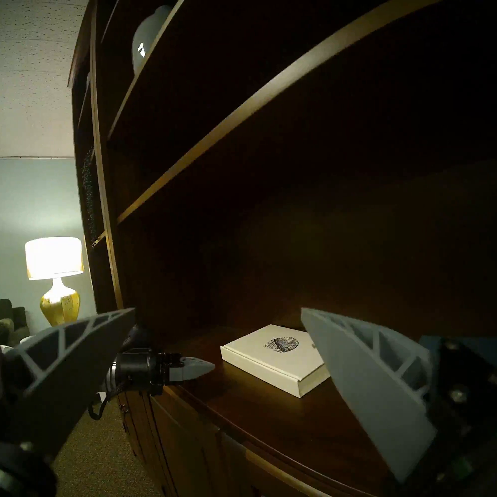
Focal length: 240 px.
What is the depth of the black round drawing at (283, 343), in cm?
50.1
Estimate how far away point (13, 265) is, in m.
2.351
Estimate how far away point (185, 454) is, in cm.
45.7
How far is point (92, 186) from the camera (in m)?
1.039
